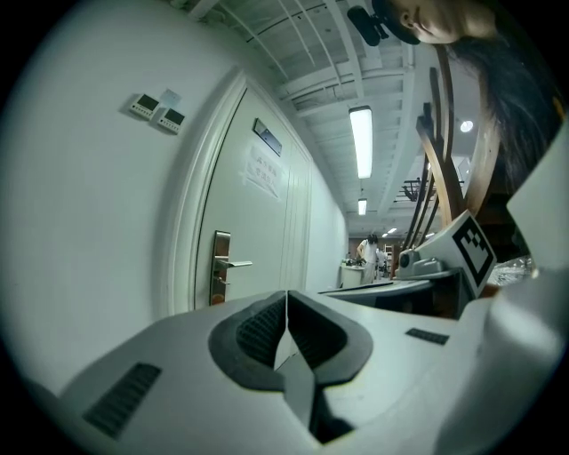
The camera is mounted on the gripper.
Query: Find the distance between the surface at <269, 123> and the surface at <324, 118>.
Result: 95.0 centimeters
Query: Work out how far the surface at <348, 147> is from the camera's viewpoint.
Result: 169.6 centimeters
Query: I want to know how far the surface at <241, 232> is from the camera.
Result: 61.2 centimeters
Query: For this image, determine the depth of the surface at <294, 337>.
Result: 9.0 centimeters
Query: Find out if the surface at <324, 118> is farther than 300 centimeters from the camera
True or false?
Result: false
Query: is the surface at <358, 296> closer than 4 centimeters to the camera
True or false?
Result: false
